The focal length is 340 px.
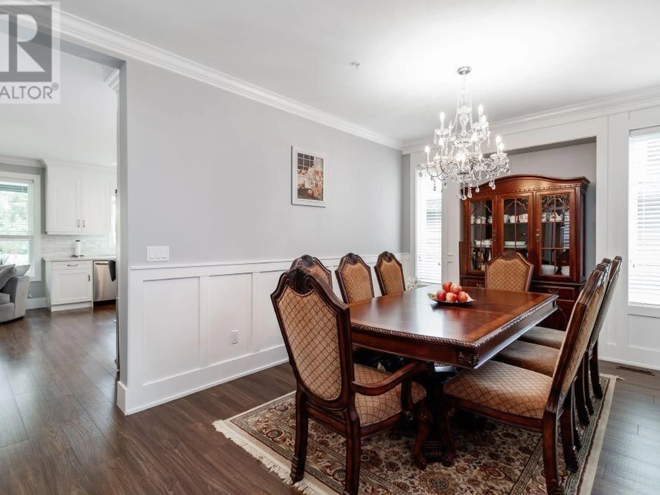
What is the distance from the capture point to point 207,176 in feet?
9.79

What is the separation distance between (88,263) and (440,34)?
692 centimetres

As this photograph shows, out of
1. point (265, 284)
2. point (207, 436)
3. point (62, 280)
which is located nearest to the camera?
point (207, 436)

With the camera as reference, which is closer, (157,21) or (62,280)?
(157,21)

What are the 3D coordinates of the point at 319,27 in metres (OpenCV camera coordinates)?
(-0.06, -1.49, 2.32)

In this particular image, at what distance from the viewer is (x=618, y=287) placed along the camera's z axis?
3367mm

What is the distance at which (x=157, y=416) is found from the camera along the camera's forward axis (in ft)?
8.20

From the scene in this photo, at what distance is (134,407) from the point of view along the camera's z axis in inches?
101

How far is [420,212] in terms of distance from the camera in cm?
496

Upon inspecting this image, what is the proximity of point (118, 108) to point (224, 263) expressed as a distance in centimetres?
143

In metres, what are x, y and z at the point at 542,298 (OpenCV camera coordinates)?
(1.68, 0.40, 2.64)

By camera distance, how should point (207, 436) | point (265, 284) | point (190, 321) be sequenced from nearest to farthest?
1. point (207, 436)
2. point (190, 321)
3. point (265, 284)

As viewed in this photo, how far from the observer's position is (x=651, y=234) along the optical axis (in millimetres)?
3193

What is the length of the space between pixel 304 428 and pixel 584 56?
329 cm

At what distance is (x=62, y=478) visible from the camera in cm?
184

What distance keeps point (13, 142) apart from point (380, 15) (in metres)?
5.84

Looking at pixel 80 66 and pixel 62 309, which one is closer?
pixel 80 66

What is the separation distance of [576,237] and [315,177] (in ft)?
9.33

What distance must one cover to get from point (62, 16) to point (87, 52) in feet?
0.78

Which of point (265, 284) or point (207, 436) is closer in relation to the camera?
point (207, 436)

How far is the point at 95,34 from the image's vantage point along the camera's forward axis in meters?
2.37

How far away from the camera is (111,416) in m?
2.49

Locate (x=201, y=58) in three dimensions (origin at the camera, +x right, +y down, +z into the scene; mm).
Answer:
(-1017, -1500, 2775)
